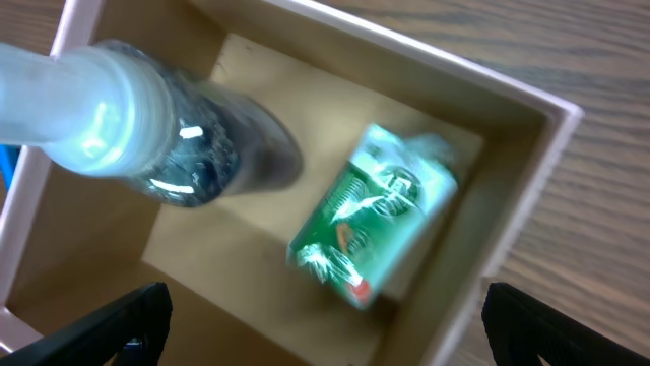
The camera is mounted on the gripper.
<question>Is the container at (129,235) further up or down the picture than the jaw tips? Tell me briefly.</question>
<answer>In the picture, the container at (129,235) appears further up.</answer>
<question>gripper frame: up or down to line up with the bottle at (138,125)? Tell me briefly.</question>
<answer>Move up.</answer>
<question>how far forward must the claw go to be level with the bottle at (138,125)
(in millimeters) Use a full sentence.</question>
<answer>Depth-wise, along the approach, the bottle at (138,125) lies in front of the fingers by 34 millimeters.</answer>
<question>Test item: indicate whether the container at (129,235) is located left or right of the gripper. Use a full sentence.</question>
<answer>To bring the tool in line with the container at (129,235), nudge it left.</answer>
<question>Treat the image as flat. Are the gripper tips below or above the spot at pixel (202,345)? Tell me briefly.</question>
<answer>In the image, the gripper tips are above the spot at pixel (202,345).</answer>
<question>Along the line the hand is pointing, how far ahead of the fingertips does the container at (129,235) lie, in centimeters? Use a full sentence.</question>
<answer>The axial distance from the jaws to the container at (129,235) is 11.7 centimeters.</answer>
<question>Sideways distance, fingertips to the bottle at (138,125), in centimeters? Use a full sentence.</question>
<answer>The sideways correction needed to align the end effector with the bottle at (138,125) is 6.1 centimeters left.</answer>
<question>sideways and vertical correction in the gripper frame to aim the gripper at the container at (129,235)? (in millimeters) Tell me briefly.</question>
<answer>Go 134 millimeters left and 56 millimeters down.</answer>
